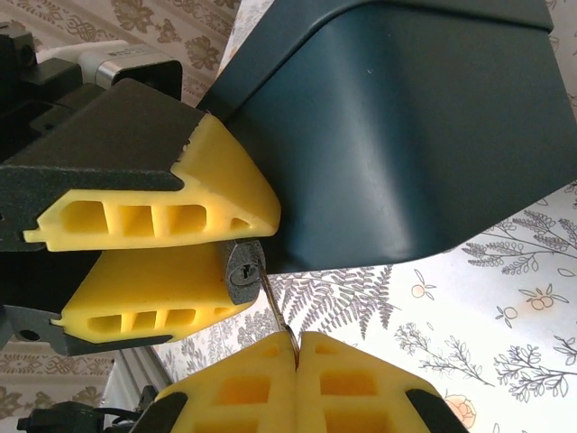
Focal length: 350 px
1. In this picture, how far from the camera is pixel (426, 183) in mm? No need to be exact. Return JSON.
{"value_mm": 82}
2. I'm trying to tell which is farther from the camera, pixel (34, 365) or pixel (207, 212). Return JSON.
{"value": "pixel (34, 365)"}
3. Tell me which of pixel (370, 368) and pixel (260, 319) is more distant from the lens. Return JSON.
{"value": "pixel (260, 319)"}
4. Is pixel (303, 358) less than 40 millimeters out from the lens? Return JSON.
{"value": false}
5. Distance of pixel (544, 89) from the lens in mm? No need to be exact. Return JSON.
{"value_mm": 125}
